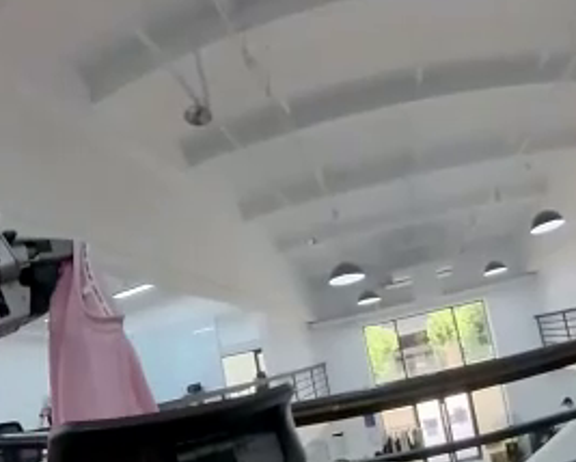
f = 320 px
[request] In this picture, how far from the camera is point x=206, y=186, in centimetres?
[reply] roughly 545.4 centimetres
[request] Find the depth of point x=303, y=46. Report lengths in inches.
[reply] roughly 138.2 inches
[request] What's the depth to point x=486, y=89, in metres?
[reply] roughly 3.870 metres
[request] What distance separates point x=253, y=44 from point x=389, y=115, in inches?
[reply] roughly 85.3 inches
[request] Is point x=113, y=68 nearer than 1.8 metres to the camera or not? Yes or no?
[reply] no
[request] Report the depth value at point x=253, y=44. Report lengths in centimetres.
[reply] roughly 341.7 centimetres
